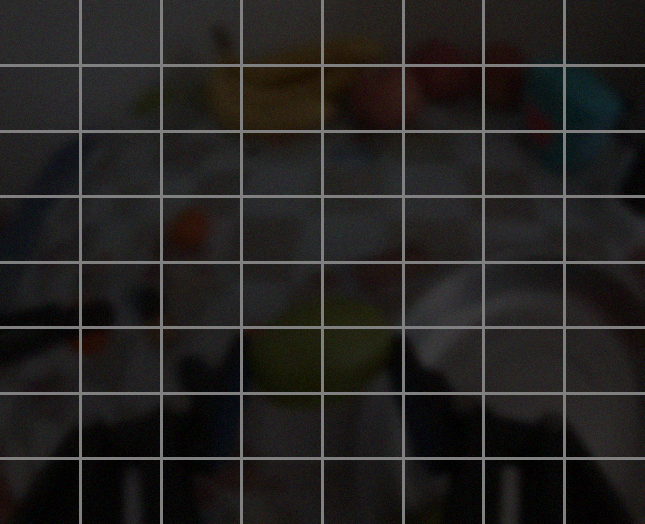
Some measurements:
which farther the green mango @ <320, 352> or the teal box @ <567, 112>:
the teal box
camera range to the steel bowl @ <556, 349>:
16.7 centimetres
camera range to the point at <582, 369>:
15.4 centimetres
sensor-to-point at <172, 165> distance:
35.0 centimetres
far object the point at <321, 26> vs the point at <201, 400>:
the point at <321, 26>
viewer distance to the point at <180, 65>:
40.1 centimetres
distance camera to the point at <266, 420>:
18.9 centimetres
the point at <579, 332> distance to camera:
16.5 centimetres
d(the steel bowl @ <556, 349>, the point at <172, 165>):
42.0 centimetres
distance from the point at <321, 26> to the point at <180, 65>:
22.9 centimetres
